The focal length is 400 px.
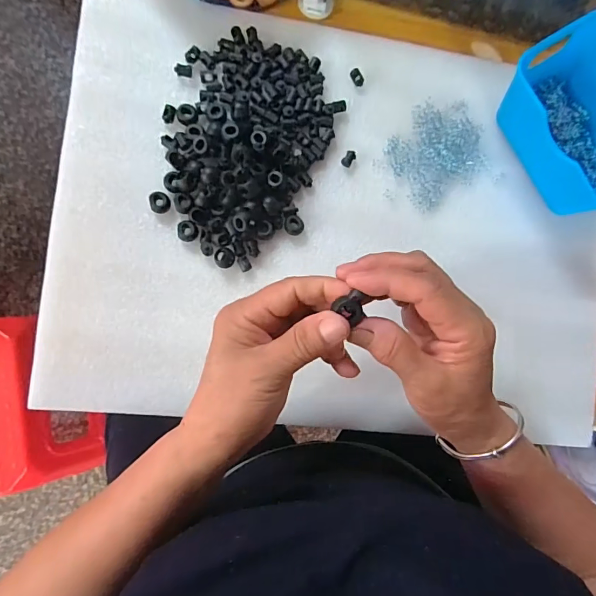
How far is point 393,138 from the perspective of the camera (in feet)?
1.289

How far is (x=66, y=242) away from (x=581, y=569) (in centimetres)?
46.4

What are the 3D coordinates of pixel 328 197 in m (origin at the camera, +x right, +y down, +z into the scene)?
(0.030, -0.092, 0.387)

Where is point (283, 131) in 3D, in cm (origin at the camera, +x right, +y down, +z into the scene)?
(-1.1, -14.9, 38.4)

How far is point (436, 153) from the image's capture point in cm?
38.5

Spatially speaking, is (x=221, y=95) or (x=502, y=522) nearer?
(x=502, y=522)

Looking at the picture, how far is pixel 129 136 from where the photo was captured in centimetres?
38.5

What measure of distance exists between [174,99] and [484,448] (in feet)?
1.269

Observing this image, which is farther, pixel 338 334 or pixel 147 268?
pixel 147 268

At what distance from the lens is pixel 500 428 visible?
0.249 m

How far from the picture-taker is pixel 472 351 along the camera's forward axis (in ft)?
0.699

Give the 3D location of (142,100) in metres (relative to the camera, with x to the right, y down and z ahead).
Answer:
(-0.136, -0.172, 0.389)

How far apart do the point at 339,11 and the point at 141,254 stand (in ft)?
1.015

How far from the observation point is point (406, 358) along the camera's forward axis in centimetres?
21.9

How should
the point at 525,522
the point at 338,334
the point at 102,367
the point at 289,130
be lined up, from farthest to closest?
the point at 289,130, the point at 102,367, the point at 525,522, the point at 338,334

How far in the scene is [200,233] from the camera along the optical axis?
1.205 ft

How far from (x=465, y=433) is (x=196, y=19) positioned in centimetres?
41.9

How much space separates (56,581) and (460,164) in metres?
0.461

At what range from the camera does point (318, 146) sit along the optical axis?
386 mm

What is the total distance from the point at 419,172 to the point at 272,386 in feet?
0.885

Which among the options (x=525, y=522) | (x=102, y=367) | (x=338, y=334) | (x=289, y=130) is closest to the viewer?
(x=338, y=334)

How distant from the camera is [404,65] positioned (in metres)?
0.407

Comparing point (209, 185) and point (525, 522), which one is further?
point (209, 185)
